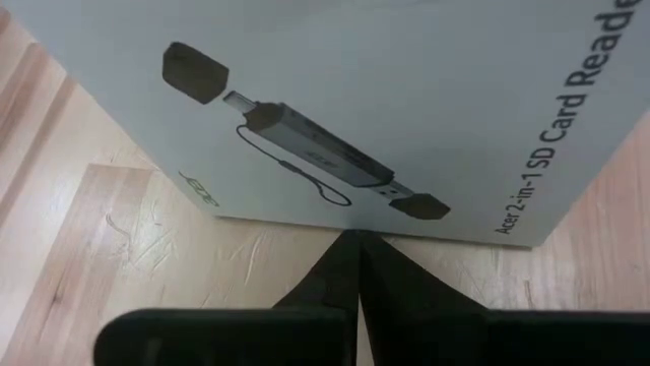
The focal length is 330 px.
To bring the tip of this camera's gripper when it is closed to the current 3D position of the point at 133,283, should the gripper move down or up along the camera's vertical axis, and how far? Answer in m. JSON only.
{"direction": "down", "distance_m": 0.019}

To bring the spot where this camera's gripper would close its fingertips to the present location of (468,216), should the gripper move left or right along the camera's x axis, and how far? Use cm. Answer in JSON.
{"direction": "right", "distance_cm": 2.8}

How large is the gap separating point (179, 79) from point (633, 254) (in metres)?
0.125

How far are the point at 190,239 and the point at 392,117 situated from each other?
9.6cm

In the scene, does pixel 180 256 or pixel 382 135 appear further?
pixel 180 256

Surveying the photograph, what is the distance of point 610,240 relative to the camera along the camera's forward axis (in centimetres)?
9.4

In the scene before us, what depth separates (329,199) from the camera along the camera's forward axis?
0.096 meters

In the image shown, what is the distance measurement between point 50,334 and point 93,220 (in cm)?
4.6

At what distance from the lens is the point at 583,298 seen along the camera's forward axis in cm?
9.1

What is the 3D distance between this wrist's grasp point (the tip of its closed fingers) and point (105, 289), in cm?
10.1

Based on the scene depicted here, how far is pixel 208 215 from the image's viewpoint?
0.127 meters

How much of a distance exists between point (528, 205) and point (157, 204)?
0.431ft

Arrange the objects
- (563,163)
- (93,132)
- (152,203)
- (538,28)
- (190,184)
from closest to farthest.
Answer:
(538,28), (563,163), (190,184), (152,203), (93,132)

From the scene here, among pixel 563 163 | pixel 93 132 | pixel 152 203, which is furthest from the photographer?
pixel 93 132

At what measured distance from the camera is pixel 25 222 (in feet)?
0.491

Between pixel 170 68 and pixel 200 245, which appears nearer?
pixel 170 68

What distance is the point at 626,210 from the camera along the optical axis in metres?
0.096

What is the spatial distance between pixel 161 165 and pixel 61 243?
0.083 meters

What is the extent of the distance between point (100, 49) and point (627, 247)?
0.140 m

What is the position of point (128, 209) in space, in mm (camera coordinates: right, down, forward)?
(-83, 10, 138)

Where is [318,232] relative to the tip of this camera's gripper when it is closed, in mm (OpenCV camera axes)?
(-13, -2, 6)

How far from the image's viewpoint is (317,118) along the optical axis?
0.222 feet

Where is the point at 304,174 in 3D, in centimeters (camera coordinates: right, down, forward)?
(-0.6, -0.3, 8.6)

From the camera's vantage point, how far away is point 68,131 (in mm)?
164

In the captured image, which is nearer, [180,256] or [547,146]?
[547,146]

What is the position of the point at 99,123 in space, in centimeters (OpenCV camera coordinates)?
(-11.2, -3.0, 16.1)

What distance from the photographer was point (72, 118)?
16.7 centimetres
